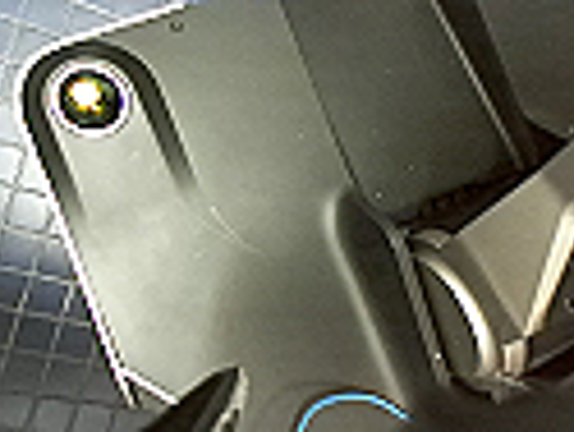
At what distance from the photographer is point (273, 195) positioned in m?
0.335

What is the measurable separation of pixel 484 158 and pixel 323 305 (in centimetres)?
22.8

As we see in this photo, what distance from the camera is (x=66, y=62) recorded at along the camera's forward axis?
0.306 m

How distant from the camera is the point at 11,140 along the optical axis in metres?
0.548

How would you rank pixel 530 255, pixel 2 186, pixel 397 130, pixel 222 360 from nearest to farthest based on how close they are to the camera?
pixel 530 255 → pixel 222 360 → pixel 397 130 → pixel 2 186

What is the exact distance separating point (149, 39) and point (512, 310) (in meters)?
0.326

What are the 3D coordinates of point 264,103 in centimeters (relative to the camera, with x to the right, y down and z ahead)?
(-1.9, -9.3, 34.3)

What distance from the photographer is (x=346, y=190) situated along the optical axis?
1.119 feet

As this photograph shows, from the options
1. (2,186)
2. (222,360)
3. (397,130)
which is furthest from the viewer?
(2,186)

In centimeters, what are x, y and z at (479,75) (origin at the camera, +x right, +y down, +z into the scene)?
(19.8, -14.4, 42.0)

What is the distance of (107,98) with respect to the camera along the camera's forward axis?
0.308 meters

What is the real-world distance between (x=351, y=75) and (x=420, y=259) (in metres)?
0.201

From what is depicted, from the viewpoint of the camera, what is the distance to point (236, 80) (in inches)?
13.41

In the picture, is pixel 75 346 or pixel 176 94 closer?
pixel 176 94

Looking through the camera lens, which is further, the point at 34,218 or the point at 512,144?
the point at 34,218

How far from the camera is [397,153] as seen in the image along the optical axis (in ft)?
1.306

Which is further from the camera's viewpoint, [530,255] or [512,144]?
[512,144]

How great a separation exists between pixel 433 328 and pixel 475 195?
0.504 feet

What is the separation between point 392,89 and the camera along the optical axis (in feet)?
1.342

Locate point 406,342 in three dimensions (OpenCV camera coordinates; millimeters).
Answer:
(95, 101, 323)

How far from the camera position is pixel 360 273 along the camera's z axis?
33.1 cm

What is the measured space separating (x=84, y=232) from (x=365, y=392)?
25.2 cm

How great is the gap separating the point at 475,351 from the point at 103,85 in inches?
12.84
